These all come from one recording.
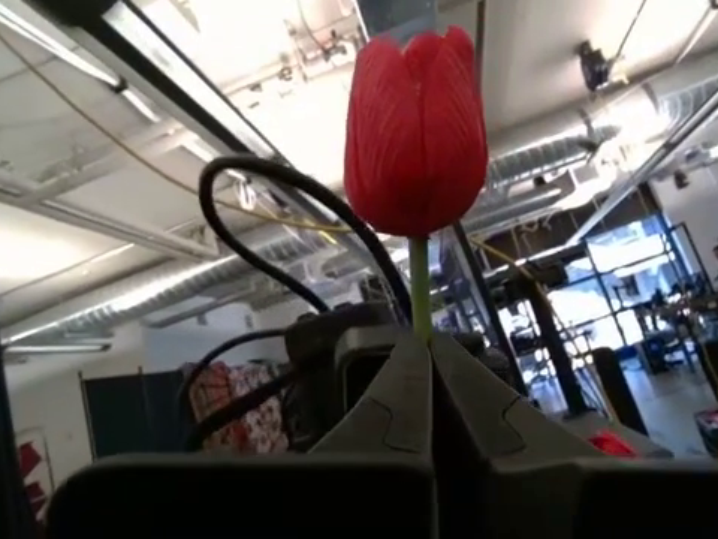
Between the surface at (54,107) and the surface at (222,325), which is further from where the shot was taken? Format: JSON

{"value": "surface at (222,325)"}

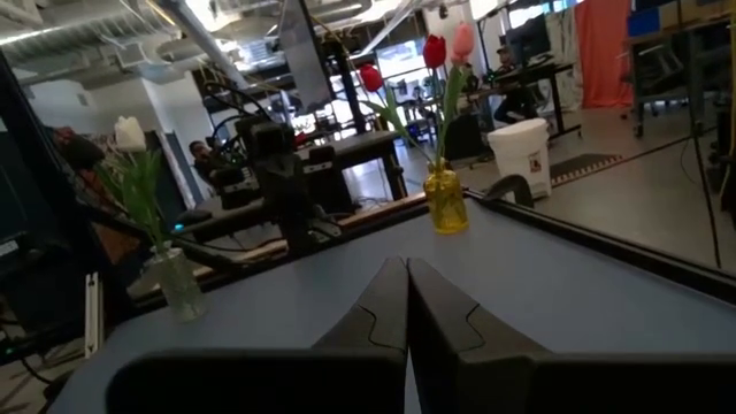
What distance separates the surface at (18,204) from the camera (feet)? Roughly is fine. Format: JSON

{"value_ft": 9}

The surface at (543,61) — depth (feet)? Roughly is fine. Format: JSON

{"value_ft": 14}

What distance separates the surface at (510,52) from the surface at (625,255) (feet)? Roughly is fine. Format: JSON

{"value_ft": 15}

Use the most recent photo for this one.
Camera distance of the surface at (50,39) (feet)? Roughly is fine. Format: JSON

{"value_ft": 13}

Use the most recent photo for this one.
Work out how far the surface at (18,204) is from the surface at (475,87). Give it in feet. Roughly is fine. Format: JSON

{"value_ft": 16}

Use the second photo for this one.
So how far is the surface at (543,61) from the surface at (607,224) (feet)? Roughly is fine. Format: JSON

{"value_ft": 9}

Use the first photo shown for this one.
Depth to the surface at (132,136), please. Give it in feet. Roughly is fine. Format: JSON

{"value_ft": 10}

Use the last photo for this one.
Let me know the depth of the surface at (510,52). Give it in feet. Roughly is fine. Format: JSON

{"value_ft": 15}

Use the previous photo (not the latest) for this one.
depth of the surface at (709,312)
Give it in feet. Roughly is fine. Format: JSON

{"value_ft": 14}

